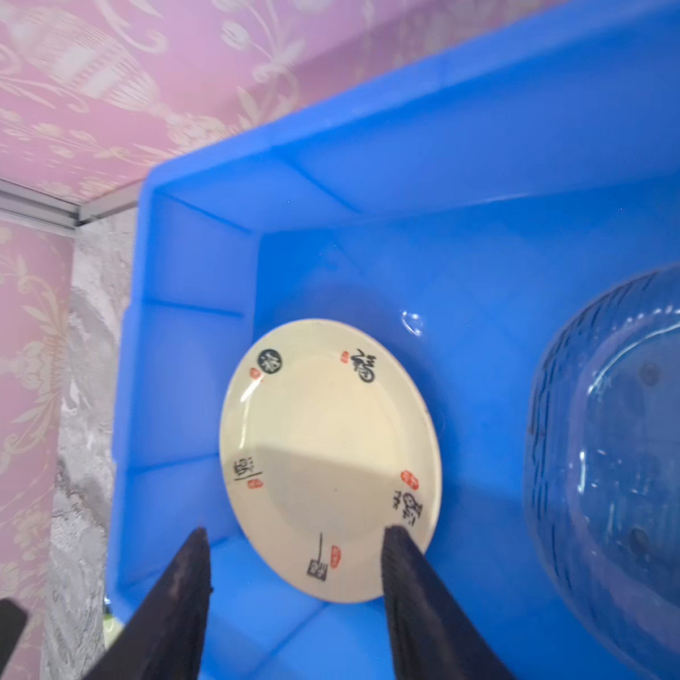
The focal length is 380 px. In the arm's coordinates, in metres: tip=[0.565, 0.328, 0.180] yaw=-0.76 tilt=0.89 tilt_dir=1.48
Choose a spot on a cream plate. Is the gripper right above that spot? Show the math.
Cream plate: pixel (331, 463)
Spot straight below the gripper: (437, 485)
Offset right in the picture ≈ -0.069 m
Offset up in the picture ≈ 0.002 m
Picture right, in the arm's axes = (cos(yaw), sin(yaw)) = (cos(-0.76), sin(-0.76)) = (0.725, -0.689)
Picture up, in the arm's axes = (-sin(yaw), cos(yaw)) = (0.689, 0.725)
Move = offset right × picture right + offset up × picture up = -0.069 × (0.725, -0.689) + 0.002 × (0.689, 0.725) = (-0.049, 0.049) m
Goal = tip + move = (0.565, 0.328) + (-0.049, 0.049) = (0.516, 0.377) m
Length of the move = √((-0.049)² + 0.049²) = 0.069 m
Lined up (within 0.02 m)? 0.069 ≥ 0.02, so no
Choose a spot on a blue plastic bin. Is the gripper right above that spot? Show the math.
Blue plastic bin: pixel (614, 140)
Spot straight below the gripper: (437, 485)
Offset right in the picture ≈ 0.080 m
Offset up in the picture ≈ 0.124 m
Picture right, in the arm's axes = (cos(yaw), sin(yaw)) = (cos(-0.76), sin(-0.76)) = (0.725, -0.689)
Picture up, in the arm's axes = (-sin(yaw), cos(yaw)) = (0.689, 0.725)
Move = offset right × picture right + offset up × picture up = 0.080 × (0.725, -0.689) + 0.124 × (0.689, 0.725) = (0.143, 0.035) m
Goal = tip + move = (0.565, 0.328) + (0.143, 0.035) = (0.708, 0.363) m
Length of the move = √(0.143² + 0.035²) = 0.147 m
Lined up (within 0.02 m)? 0.147 ≥ 0.02, so no
